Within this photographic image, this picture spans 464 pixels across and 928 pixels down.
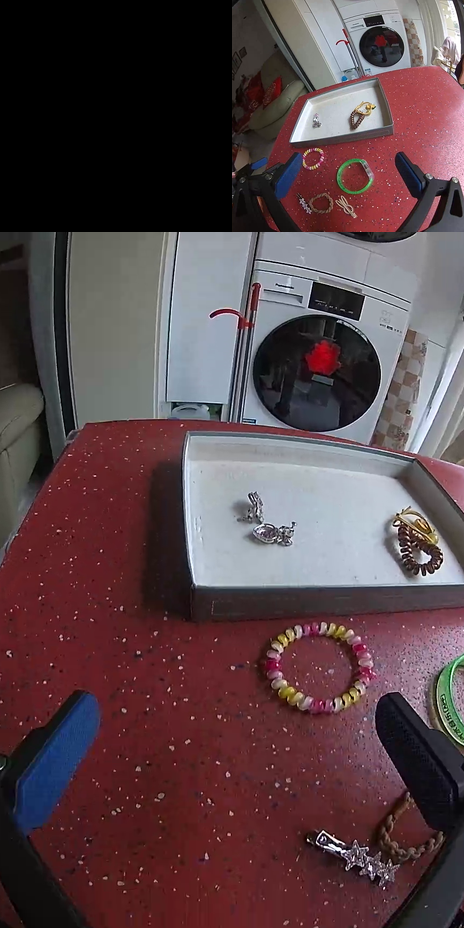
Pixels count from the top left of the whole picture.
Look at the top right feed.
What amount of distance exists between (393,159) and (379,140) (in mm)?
57

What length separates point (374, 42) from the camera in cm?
95.4

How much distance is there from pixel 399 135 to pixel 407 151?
44 millimetres

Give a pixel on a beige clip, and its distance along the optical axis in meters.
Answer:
[346, 207], 0.158 meters

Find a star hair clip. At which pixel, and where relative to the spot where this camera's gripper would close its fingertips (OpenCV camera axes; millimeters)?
(304, 203), offset (-104, 157, 52)

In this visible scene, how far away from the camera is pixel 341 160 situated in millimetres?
240

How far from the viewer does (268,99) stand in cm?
116.0

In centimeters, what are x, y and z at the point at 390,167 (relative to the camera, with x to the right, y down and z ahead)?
(8.5, 10.1, 18.7)

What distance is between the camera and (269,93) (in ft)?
3.857

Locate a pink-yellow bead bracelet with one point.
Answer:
[313, 158]

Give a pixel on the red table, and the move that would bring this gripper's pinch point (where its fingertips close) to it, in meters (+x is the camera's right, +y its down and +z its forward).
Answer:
(431, 116), offset (0.211, -0.046, 0.094)

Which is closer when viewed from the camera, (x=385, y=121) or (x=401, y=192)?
(x=401, y=192)

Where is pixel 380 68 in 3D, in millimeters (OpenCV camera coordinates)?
(386, -571, 1178)

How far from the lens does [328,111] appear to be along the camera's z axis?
1.237 feet

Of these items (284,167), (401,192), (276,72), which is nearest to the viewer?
(284,167)

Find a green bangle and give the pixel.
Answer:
(355, 175)

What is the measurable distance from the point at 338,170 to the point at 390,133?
140 mm

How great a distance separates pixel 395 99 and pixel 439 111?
139 mm

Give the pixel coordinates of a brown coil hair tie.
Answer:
(356, 120)

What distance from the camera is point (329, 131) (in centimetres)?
31.2

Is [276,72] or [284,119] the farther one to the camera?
[276,72]

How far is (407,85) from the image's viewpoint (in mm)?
327

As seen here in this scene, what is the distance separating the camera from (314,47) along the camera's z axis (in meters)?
0.820
